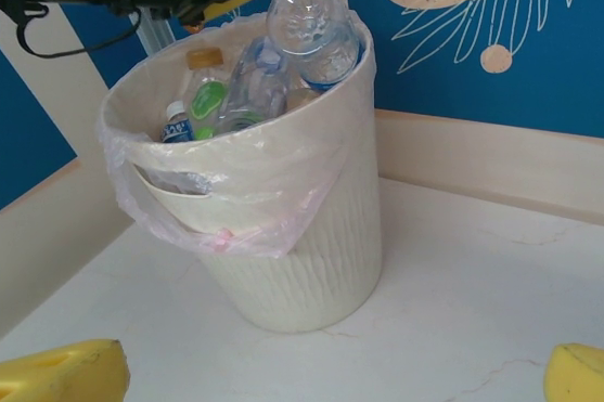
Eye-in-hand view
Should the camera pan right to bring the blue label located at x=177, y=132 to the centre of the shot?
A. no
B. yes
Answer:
A
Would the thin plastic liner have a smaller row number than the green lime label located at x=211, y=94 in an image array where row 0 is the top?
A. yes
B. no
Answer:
B
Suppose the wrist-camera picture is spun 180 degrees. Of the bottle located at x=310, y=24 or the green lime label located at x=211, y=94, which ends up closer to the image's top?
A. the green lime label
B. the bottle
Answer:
A
